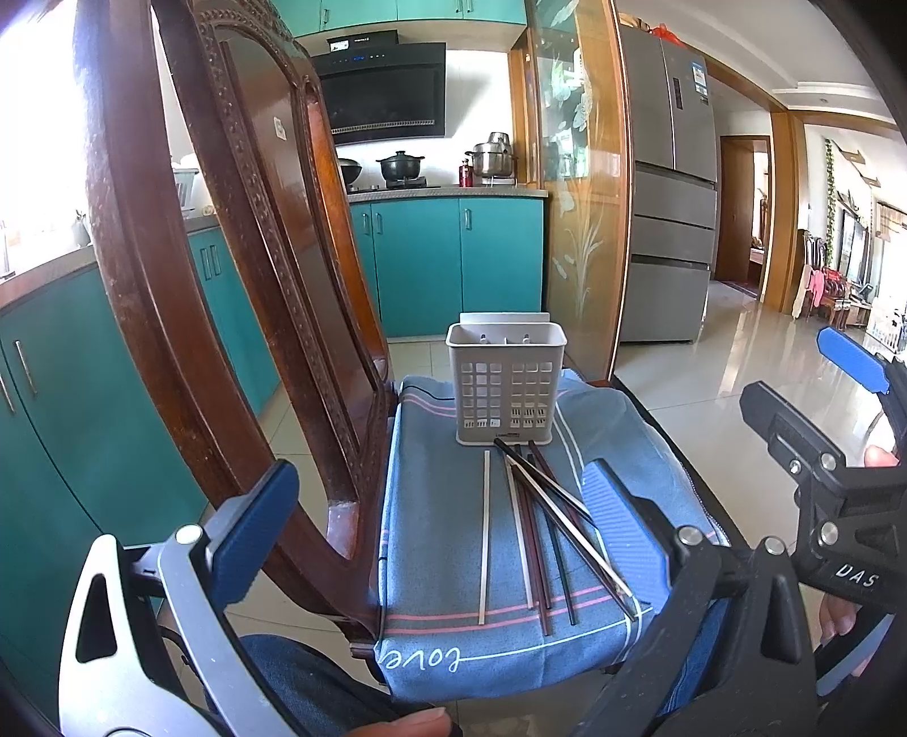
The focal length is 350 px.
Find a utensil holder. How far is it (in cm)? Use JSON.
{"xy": [507, 390], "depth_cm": 43.5}
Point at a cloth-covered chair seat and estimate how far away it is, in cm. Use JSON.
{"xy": [436, 544], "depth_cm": 32.9}
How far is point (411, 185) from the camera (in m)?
1.70
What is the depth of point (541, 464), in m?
0.43
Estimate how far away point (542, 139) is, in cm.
149.7
